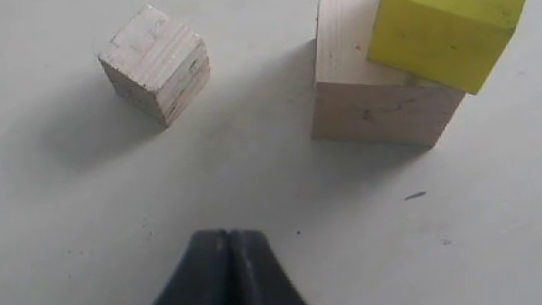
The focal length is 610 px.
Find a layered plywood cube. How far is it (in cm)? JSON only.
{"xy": [157, 66], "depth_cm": 38.1}
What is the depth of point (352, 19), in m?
0.350
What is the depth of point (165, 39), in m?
0.390
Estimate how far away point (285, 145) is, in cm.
40.4
